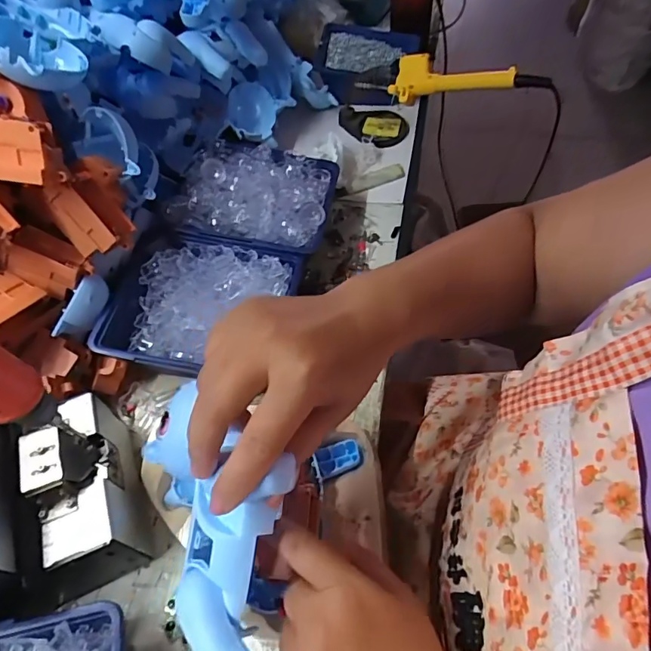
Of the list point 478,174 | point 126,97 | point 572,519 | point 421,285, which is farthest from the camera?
point 478,174

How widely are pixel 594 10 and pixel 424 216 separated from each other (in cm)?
120.3

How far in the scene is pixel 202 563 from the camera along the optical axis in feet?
0.87

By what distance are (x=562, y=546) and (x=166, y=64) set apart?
0.54m

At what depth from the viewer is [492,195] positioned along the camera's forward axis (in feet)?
5.80

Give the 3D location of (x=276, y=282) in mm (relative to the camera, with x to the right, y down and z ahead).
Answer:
(-46, -41, 442)

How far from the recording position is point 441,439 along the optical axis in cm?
47.3

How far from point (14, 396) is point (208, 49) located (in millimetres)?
447

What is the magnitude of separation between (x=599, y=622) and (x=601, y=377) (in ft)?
0.36

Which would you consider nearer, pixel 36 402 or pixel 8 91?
pixel 36 402

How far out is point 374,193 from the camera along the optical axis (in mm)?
572

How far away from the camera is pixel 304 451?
0.25 metres

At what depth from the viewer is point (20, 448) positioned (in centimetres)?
32.5

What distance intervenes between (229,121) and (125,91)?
4.66 inches

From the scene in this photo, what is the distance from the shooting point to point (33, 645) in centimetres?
29.8

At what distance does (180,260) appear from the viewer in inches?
18.04

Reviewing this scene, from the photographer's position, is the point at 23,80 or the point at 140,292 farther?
the point at 140,292

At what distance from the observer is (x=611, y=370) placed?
0.23m

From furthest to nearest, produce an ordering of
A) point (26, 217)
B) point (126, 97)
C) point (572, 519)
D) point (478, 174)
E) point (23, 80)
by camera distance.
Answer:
point (478, 174) → point (126, 97) → point (26, 217) → point (23, 80) → point (572, 519)

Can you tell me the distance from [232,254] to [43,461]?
0.24 metres

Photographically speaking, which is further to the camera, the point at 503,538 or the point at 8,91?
the point at 8,91

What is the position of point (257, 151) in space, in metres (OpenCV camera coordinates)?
(-0.075, -0.192, 0.512)

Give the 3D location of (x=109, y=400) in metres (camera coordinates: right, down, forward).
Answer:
(-0.209, 0.073, 0.449)
